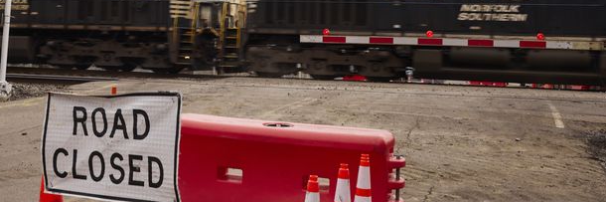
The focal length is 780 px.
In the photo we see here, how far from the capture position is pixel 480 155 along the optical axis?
9.48 metres

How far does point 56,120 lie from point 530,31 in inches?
610

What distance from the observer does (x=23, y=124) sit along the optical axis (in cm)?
1085

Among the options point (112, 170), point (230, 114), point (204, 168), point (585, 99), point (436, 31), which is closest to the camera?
point (112, 170)

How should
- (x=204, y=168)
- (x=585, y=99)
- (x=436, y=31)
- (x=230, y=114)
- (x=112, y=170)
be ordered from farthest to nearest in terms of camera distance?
1. (x=436, y=31)
2. (x=585, y=99)
3. (x=230, y=114)
4. (x=204, y=168)
5. (x=112, y=170)

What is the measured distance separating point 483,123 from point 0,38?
15.3 metres

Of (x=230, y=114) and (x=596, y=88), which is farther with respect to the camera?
(x=596, y=88)

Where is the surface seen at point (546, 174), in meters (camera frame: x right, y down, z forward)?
(2.53, 0.77, 8.55)

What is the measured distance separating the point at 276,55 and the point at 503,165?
11.9 metres

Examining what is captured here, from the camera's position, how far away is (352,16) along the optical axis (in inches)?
784

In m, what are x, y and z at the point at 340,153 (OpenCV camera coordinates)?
(0.25, 0.36, 5.45)

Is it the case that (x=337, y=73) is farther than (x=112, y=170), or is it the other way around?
(x=337, y=73)

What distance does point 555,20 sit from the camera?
18.7 metres

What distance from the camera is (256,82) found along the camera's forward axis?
1906cm

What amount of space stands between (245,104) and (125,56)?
911cm

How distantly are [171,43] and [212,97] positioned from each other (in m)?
7.05

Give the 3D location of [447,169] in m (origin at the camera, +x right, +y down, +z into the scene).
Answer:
(1.51, 0.72, 8.48)

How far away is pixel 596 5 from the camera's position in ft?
60.7

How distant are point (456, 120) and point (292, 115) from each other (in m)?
2.49

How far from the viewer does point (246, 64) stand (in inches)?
815

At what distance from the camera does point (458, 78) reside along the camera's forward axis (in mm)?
19270

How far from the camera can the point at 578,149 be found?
1025 cm
